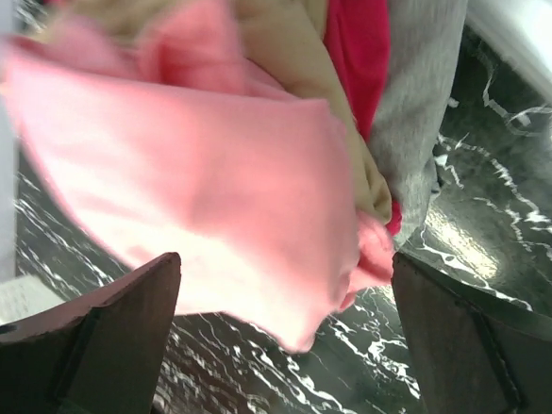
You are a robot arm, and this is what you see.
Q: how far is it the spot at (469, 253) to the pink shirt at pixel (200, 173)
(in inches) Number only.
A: 8.5
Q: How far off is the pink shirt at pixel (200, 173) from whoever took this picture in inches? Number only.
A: 5.9
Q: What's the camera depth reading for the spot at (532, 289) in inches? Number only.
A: 10.1
